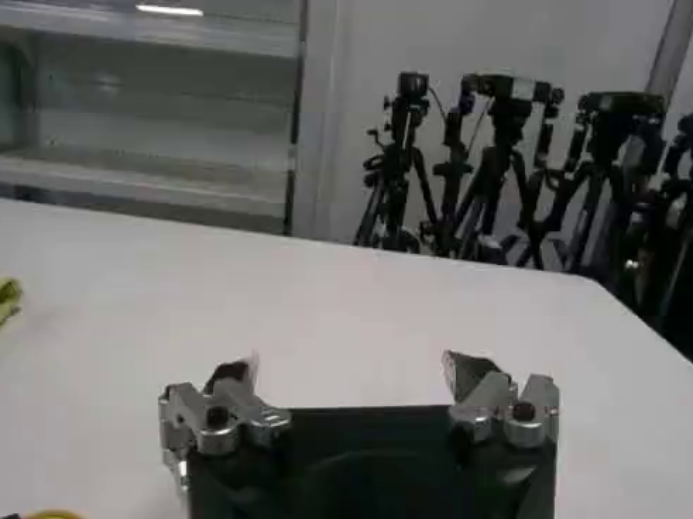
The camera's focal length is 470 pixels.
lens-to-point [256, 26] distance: 1.38 m
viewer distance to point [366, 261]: 0.62 m
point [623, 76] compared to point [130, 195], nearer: point [130, 195]
